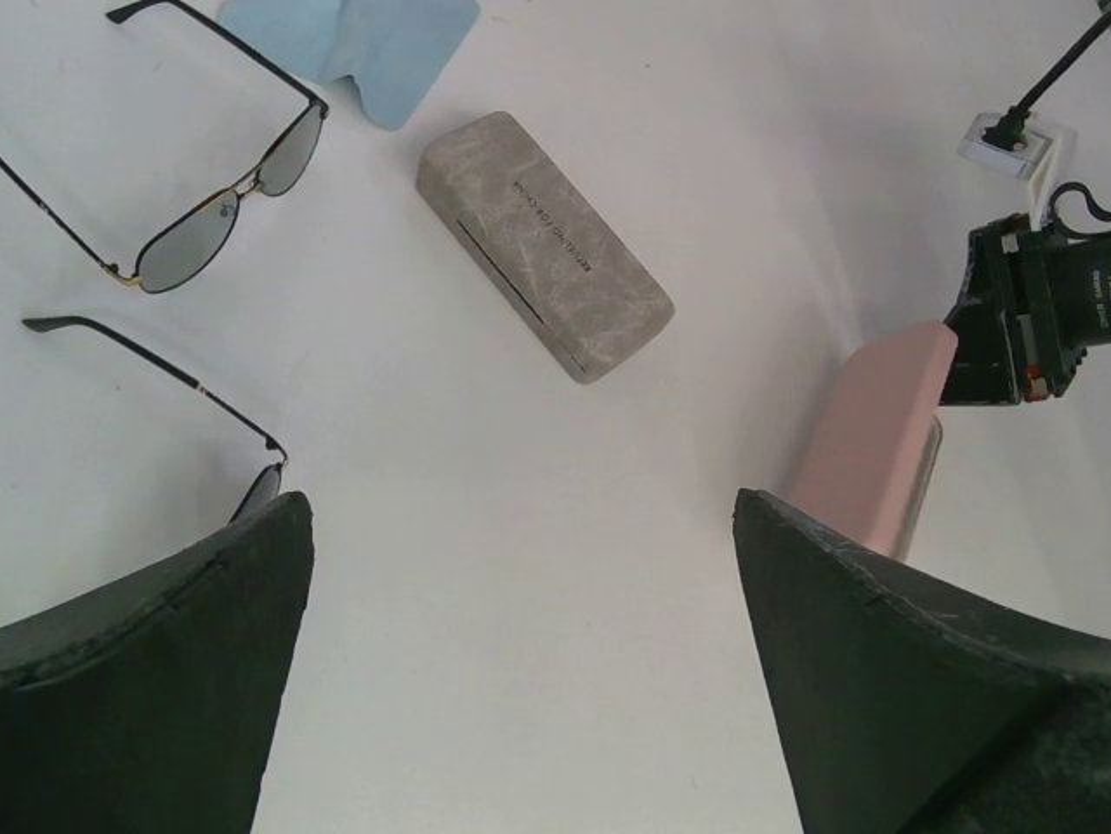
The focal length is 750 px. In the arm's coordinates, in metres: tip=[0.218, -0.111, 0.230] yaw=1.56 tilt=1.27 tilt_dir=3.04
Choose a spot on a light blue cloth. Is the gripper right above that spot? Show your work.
Light blue cloth: pixel (374, 44)
Spot straight below the gripper: (393, 628)
Error right in the image: about -0.036 m
Error up in the image: about 0.351 m
Image right, in the arm's axes = (cos(yaw), sin(yaw)) = (cos(1.56), sin(1.56)) = (0.011, 1.000)
Image up, in the arm's axes = (-sin(yaw), cos(yaw)) = (-1.000, 0.011)
Move = error right * image right + error up * image up = -0.036 * (0.011, 1.000) + 0.351 * (-1.000, 0.011) = (-0.351, -0.032) m
New position = tip + move = (0.218, -0.111) + (-0.351, -0.032) = (-0.133, -0.143) m
Length of the move = sqrt((-0.351)^2 + (-0.032)^2) = 0.352 m
Lined up (within 0.02 m)? 0.352 >= 0.02, so no
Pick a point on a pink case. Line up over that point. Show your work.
Pink case: pixel (872, 440)
Spot straight below the gripper: (393, 628)
Error right in the image: about 0.245 m
Error up in the image: about 0.100 m
Image right, in the arm's axes = (cos(yaw), sin(yaw)) = (cos(1.56), sin(1.56)) = (0.011, 1.000)
Image up, in the arm's axes = (-sin(yaw), cos(yaw)) = (-1.000, 0.011)
Move = error right * image right + error up * image up = 0.245 * (0.011, 1.000) + 0.100 * (-1.000, 0.011) = (-0.097, 0.246) m
New position = tip + move = (0.218, -0.111) + (-0.097, 0.246) = (0.121, 0.135) m
Length of the move = sqrt((-0.097)^2 + 0.246^2) = 0.264 m
Already lined up (within 0.02 m)? 0.264 >= 0.02, so no
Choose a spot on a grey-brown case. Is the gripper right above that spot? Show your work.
Grey-brown case: pixel (542, 244)
Spot straight below the gripper: (393, 628)
Error right in the image: about 0.064 m
Error up in the image: about 0.202 m
Image right, in the arm's axes = (cos(yaw), sin(yaw)) = (cos(1.56), sin(1.56)) = (0.011, 1.000)
Image up, in the arm's axes = (-sin(yaw), cos(yaw)) = (-1.000, 0.011)
Move = error right * image right + error up * image up = 0.064 * (0.011, 1.000) + 0.202 * (-1.000, 0.011) = (-0.201, 0.066) m
New position = tip + move = (0.218, -0.111) + (-0.201, 0.066) = (0.017, -0.045) m
Length of the move = sqrt((-0.201)^2 + 0.066^2) = 0.212 m
Lined up (within 0.02 m)? 0.212 >= 0.02, so no
